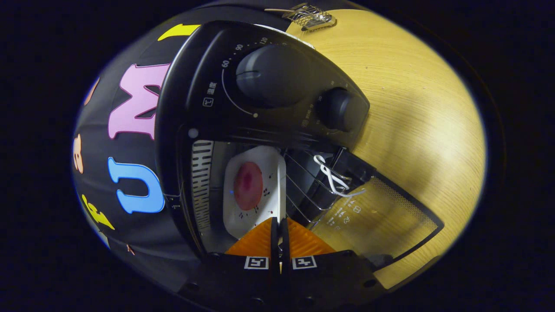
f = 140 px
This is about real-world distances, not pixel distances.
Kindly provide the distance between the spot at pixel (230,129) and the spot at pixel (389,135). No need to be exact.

about 17cm

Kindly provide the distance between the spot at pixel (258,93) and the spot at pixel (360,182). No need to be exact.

about 13cm

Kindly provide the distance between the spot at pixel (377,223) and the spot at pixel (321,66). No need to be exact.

about 20cm

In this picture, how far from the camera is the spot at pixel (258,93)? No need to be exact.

about 6cm

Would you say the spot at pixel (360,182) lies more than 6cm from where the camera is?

yes

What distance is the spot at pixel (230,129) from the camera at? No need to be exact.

about 7cm

